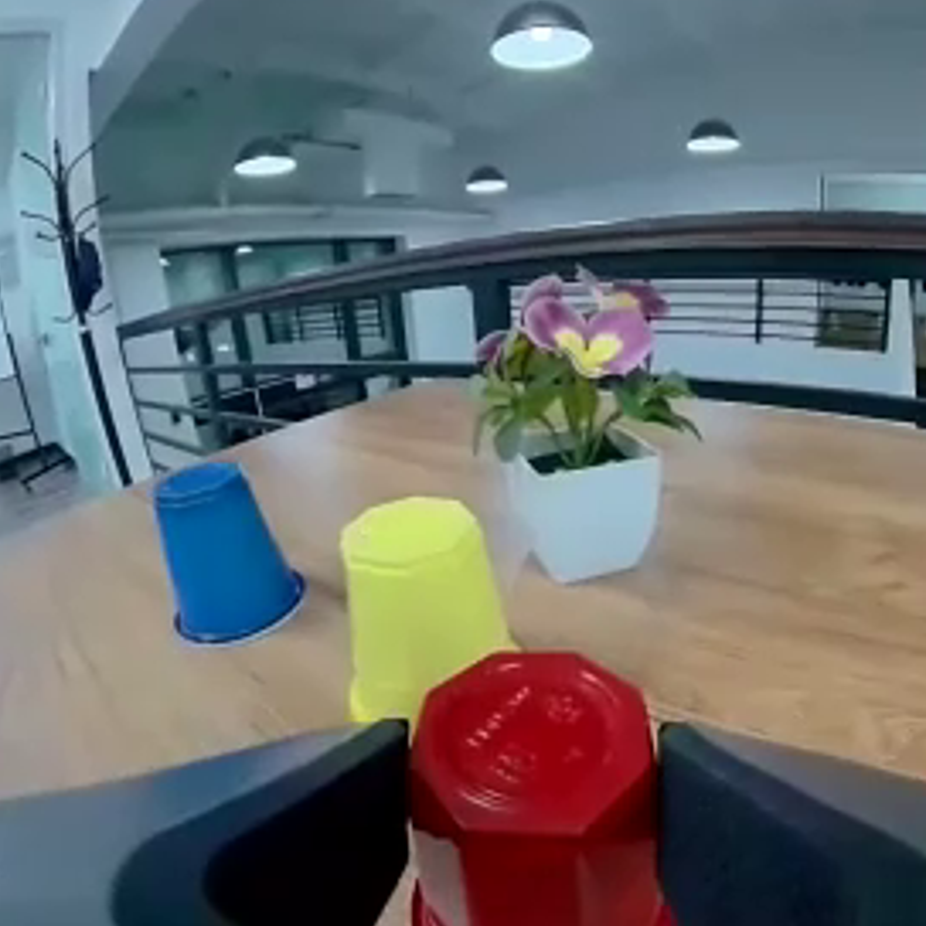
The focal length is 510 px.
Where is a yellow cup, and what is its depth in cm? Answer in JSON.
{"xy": [423, 604], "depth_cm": 16.0}
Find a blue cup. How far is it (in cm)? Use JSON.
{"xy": [236, 583], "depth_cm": 22.9}
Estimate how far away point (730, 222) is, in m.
0.605
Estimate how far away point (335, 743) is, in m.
0.082
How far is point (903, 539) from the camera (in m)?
0.282
